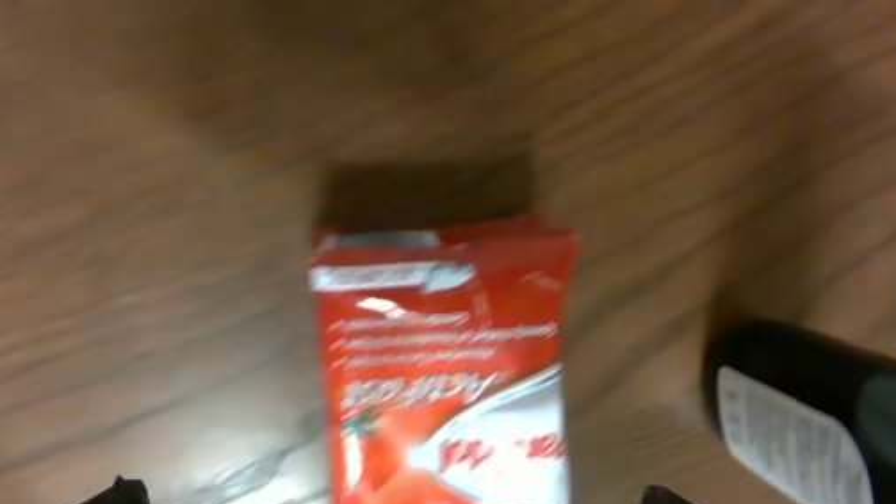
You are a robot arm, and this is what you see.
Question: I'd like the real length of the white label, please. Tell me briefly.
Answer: From one end to the other, the white label is roughly 5.3 cm.

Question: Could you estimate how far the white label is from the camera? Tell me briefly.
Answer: Seen from the camera, the white label lies at a depth of 14.4 cm.

